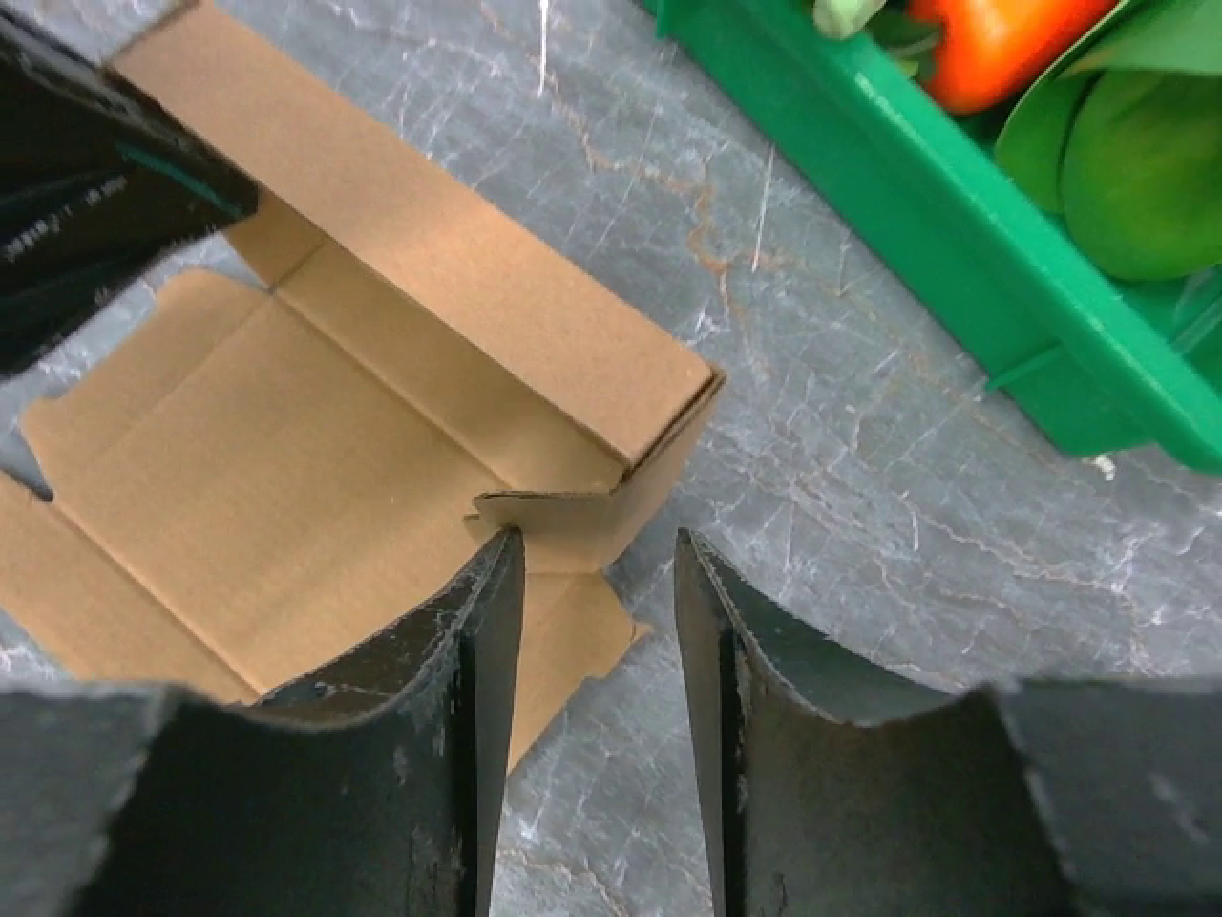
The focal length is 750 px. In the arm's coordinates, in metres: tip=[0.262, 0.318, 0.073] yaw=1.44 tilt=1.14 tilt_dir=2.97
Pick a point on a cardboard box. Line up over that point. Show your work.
Cardboard box: pixel (281, 467)
Going straight down, the gripper lands at: (586, 569)
Gap right in the picture ≈ -0.083 m
Gap up in the picture ≈ 0.030 m
Picture right, in the arm's axes = (cos(yaw), sin(yaw)) = (cos(1.44), sin(1.44)) = (0.130, 0.991)
Picture up, in the arm's axes = (-sin(yaw), cos(yaw)) = (-0.991, 0.130)
Move = gap right × picture right + gap up × picture up = -0.083 × (0.130, 0.991) + 0.030 × (-0.991, 0.130) = (-0.041, -0.078) m
Goal = tip + move = (0.262, 0.318) + (-0.041, -0.078) = (0.221, 0.240) m
Length of the move = √((-0.041)² + (-0.078)²) = 0.088 m
Lined up before moving (within 0.02 m)? 0.088 ≥ 0.02, so no
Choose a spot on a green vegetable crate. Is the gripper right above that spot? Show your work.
Green vegetable crate: pixel (1114, 363)
Going straight down, the gripper lands at: (586, 569)
Gap right in the picture ≈ 0.119 m
Gap up in the picture ≈ 0.042 m
Picture right, in the arm's axes = (cos(yaw), sin(yaw)) = (cos(1.44), sin(1.44)) = (0.130, 0.991)
Picture up, in the arm's axes = (-sin(yaw), cos(yaw)) = (-0.991, 0.130)
Move = gap right × picture right + gap up × picture up = 0.119 × (0.130, 0.991) + 0.042 × (-0.991, 0.130) = (-0.026, 0.123) m
Goal = tip + move = (0.262, 0.318) + (-0.026, 0.123) = (0.236, 0.441) m
Length of the move = √((-0.026)² + 0.123²) = 0.126 m
Lined up (within 0.02 m)? 0.126 ≥ 0.02, so no
